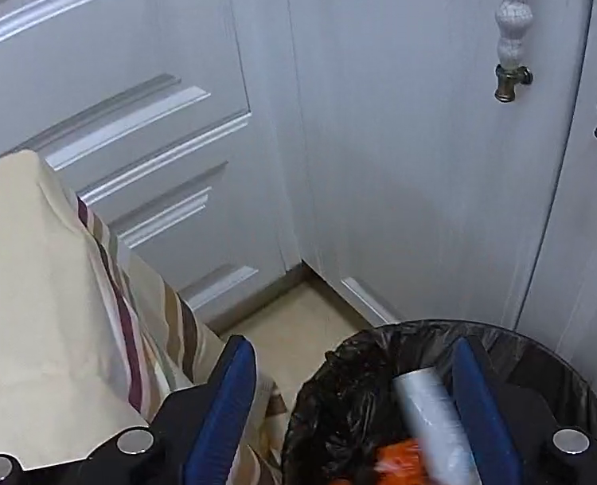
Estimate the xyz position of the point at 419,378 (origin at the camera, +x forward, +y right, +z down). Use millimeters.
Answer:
(424, 108, 124)

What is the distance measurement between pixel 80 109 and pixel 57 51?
75 millimetres

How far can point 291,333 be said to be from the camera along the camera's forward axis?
883 mm

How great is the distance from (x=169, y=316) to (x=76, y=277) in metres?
0.208

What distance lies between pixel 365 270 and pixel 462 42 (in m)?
0.400

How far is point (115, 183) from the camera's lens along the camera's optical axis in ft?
1.906

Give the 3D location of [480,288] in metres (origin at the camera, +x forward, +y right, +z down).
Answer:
(0.476, 0.184, 0.048)

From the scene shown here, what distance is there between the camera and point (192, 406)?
9.6 cm

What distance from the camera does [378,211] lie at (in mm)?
572

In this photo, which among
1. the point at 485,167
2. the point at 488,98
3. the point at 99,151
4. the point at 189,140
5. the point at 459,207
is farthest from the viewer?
the point at 189,140

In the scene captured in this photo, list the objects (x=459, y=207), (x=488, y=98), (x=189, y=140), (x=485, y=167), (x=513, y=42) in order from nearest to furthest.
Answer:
(x=513, y=42)
(x=488, y=98)
(x=485, y=167)
(x=459, y=207)
(x=189, y=140)

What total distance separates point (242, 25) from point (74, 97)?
22.1 centimetres

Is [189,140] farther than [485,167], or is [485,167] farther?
[189,140]

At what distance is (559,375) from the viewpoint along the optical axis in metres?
0.384

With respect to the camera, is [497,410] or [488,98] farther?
[488,98]

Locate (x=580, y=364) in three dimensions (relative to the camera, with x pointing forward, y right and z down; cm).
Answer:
(39.4, 25.9, 11.7)

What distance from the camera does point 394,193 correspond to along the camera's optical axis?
1.716ft

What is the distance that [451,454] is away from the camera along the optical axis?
376 millimetres

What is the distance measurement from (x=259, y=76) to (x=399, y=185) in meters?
0.247

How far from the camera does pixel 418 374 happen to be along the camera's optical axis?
1.409 ft

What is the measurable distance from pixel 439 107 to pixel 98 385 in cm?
33.7

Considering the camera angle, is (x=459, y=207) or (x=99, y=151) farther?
(x=99, y=151)

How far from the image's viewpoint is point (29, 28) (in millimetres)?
414
